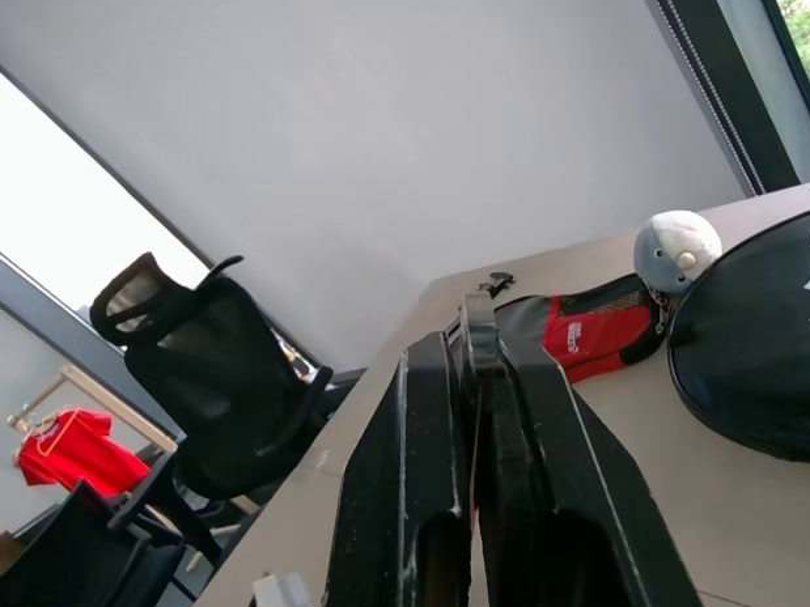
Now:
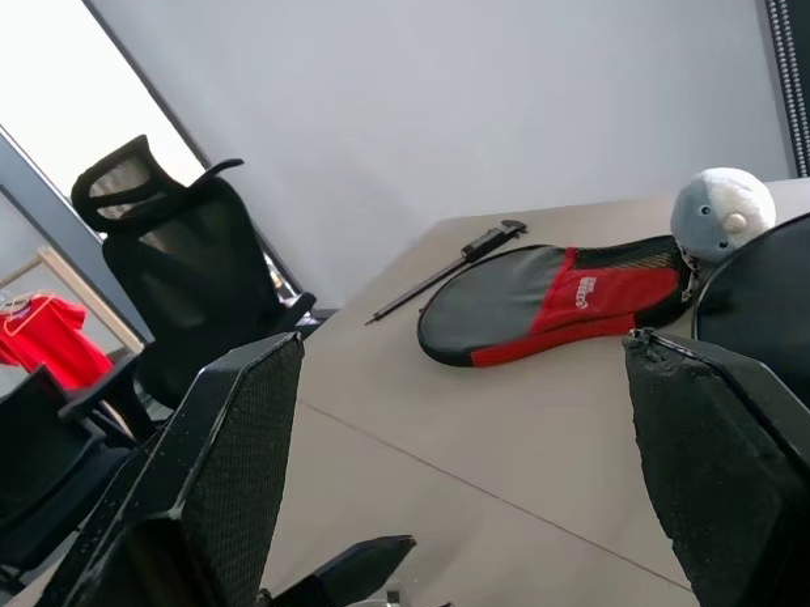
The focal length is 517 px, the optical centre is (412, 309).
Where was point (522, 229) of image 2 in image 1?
[510, 280]
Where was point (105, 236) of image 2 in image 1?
[126, 348]
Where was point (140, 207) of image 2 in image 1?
[155, 315]
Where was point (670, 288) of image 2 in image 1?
[645, 324]
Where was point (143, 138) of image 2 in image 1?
[149, 254]
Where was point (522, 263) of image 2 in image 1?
[516, 315]
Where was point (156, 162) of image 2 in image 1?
[164, 273]
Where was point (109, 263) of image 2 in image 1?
[132, 372]
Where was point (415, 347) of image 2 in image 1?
hidden
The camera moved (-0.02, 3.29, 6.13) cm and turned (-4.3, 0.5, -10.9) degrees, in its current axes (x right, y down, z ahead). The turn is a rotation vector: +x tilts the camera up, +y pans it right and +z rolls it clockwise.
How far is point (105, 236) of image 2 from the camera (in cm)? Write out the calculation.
Same point in image 1: (126, 348)
Lens distortion: small
Corrected for the turn = (126, 348) rotated by (4.3, -0.5, 10.9) degrees = (121, 254)
Shift in y = 254 - 236 = 18 px
Pixels from centre = 254 - 309 = -55 px
Depth = (focal length * move down - pixels from centre * move ahead) / shift = (517 * 3.29 - (-55) * 6.13) / 18 = (1700.93 - (-337.15)) / 18 = 2038.08 / 18 = 113.2 cm
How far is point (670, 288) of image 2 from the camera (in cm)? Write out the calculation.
Same point in image 1: (645, 324)
Lens distortion: small
Corrected for the turn = (645, 324) rotated by (4.3, -0.5, 10.9) degrees = (636, 329)
Shift in y = 329 - 288 = 41 px
Pixels from centre = 329 - 309 = 20 px
Depth = (focal length * move down - pixels from centre * move ahead) / shift = (517 * 3.29 - 20 * 6.13) / 41 = (1700.93 - 122.6) / 41 = 1578.33 / 41 = 38.5 cm
